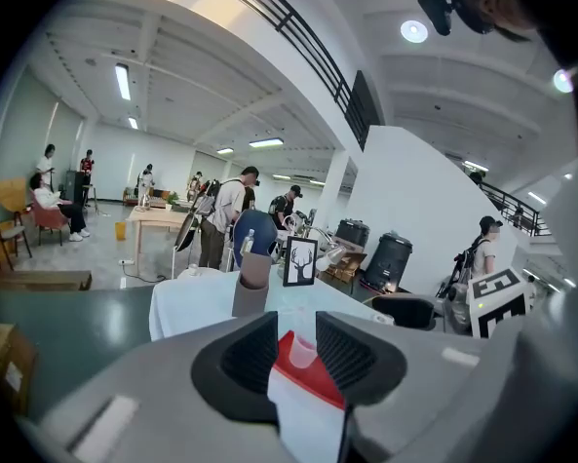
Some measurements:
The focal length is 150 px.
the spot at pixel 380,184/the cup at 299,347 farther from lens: spot at pixel 380,184
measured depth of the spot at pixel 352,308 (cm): 50.0
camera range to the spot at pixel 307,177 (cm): 509.6
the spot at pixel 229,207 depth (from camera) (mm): 1470
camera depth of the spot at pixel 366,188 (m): 2.956
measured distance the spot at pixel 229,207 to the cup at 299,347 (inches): 58.0
